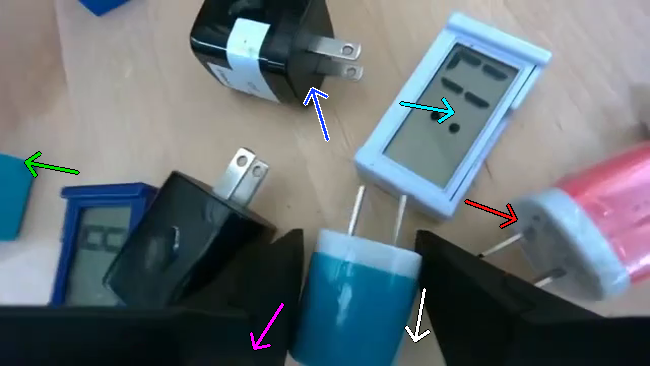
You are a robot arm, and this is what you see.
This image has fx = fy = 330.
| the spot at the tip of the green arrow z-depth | 5.5 in |
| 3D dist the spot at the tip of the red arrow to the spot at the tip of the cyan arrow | 1.5 in |
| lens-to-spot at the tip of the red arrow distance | 3.7 in |
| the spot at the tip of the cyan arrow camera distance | 4.1 in |
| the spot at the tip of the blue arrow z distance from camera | 4.8 in |
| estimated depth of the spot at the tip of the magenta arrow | 2.4 in |
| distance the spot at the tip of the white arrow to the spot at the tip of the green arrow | 6.8 in |
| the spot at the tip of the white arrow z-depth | 4.0 in |
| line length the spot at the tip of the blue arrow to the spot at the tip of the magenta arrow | 3.5 in |
